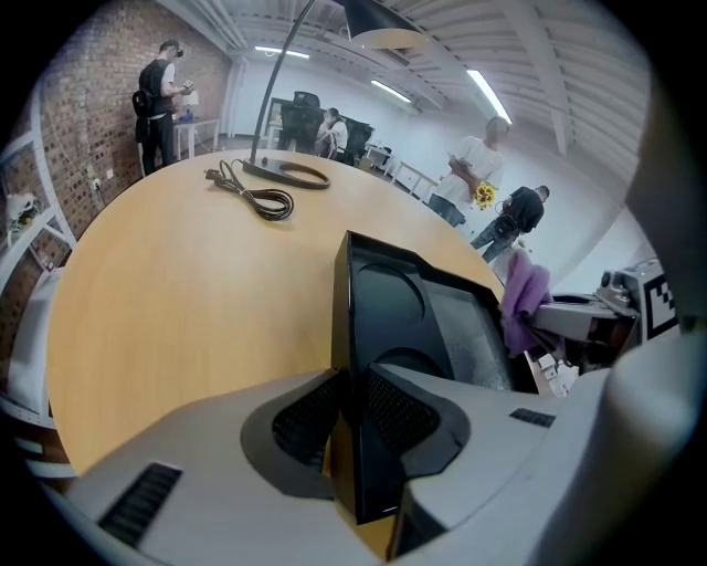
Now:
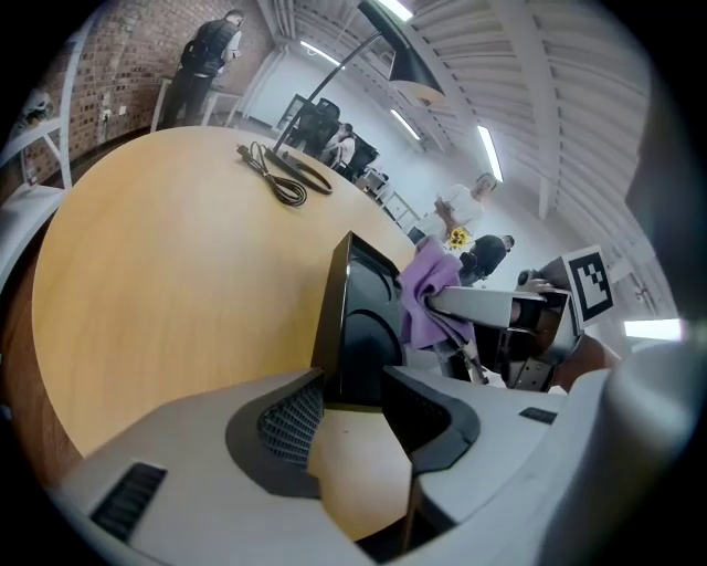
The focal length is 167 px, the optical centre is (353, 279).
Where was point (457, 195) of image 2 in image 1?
[470, 148]
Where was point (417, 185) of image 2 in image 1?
[423, 149]
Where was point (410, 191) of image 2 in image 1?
[418, 157]
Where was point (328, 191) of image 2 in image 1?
[325, 185]
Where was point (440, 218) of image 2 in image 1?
[458, 178]
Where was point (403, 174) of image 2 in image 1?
[405, 141]
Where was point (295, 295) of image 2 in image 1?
[297, 349]
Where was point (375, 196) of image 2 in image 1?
[382, 172]
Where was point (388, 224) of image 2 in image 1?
[403, 200]
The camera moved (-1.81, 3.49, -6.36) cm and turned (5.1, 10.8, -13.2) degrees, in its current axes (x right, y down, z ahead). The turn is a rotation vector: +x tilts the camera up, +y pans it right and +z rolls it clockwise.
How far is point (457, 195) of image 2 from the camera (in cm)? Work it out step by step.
Same point in image 1: (470, 148)
Lens distortion: too large to triangulate
Depth by eye ≈ 125.6 cm
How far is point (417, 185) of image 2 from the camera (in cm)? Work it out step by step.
Same point in image 1: (423, 149)
Lens distortion: too large to triangulate
Depth by eye ≈ 383.1 cm
